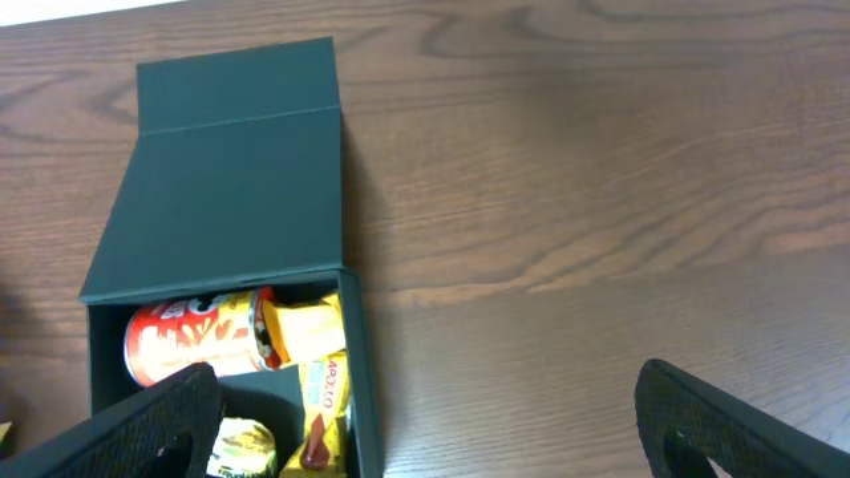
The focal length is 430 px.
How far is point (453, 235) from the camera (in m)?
0.407
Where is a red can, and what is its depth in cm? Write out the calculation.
Pixel: (183, 332)
Opposite edges: (124, 347), (268, 328)
Size in the image = √((268 − 124)² + (347 − 328)²) = 145 px
Physical size ≈ 10.6 cm
Distance = focal length × physical size ÷ size in the image = 430 × 10.6 ÷ 145 = 31.4 cm
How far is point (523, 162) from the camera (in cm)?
41.7
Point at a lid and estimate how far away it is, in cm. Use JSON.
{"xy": [226, 218], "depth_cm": 35.3}
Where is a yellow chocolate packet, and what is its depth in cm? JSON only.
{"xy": [326, 405], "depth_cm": 36.0}
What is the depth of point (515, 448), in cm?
37.9
